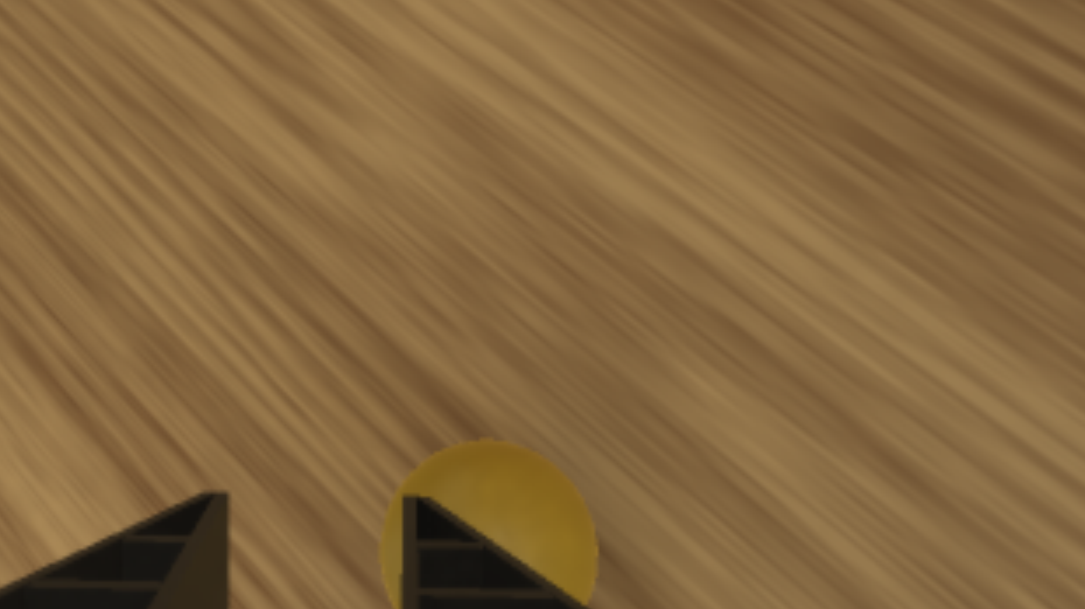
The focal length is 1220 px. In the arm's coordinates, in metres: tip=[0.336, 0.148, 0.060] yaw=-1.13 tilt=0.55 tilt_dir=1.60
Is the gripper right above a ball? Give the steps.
Ball: pixel (505, 512)
Spot straight below the gripper: (429, 520)
Gap right in the picture ≈ 0.010 m
Gap up in the picture ≈ 0.002 m
Picture right, in the arm's axes = (cos(yaw), sin(yaw)) = (cos(-1.13), sin(-1.13)) = (0.427, -0.904)
Picture up, in the arm's axes = (-sin(yaw), cos(yaw)) = (0.904, 0.427)
Move = gap right × picture right + gap up × picture up = 0.010 × (0.427, -0.904) + 0.002 × (0.904, 0.427) = (0.006, -0.008) m
New position = tip + move = (0.336, 0.148) + (0.006, -0.008) = (0.342, 0.140) m
Distance to move = √(0.006² + (-0.008)²) = 0.010 m
Lined up (within 0.02 m)? 0.010 < 0.02, so yes
